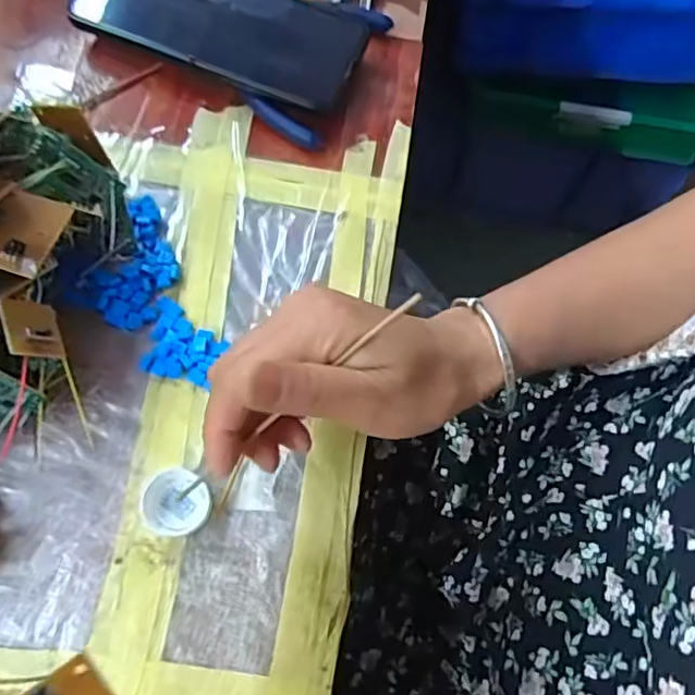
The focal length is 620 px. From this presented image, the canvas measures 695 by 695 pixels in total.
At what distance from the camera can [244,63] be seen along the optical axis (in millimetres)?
389

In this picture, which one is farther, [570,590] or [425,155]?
[425,155]

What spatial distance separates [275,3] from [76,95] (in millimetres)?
141

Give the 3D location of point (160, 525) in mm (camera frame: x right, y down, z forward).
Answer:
(-87, 83, 287)

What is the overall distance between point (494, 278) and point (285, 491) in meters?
1.050

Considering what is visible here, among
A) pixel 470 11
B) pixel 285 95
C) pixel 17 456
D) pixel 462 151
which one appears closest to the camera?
pixel 17 456

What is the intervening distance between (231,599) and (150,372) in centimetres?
12.2

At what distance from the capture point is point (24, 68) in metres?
0.402

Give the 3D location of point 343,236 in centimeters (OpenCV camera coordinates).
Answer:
(-0.2, -6.4, 36.3)

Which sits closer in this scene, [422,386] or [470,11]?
[422,386]

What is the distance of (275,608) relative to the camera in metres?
0.283

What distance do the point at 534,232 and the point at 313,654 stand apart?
1.171 m

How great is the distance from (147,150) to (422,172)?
2.716 feet

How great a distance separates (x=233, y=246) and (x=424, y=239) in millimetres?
980

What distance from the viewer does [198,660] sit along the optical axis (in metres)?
0.273

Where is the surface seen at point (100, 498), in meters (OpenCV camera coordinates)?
(-0.119, 0.073, 0.300)

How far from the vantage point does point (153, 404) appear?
1.042 feet

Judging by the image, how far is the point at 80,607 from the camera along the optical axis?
27.9 cm

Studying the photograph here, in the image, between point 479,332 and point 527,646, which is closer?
point 479,332

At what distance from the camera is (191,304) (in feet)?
1.118

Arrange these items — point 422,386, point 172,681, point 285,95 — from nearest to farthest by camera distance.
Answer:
1. point 422,386
2. point 172,681
3. point 285,95

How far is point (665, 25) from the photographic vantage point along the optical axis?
31.08 inches

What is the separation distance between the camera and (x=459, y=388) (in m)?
0.259
